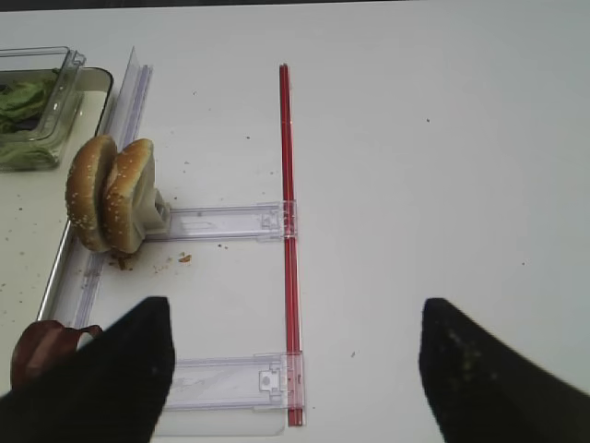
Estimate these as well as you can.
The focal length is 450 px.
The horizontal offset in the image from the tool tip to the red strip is 0.3 centimetres left.
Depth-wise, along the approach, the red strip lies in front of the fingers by 18.3 centimetres.
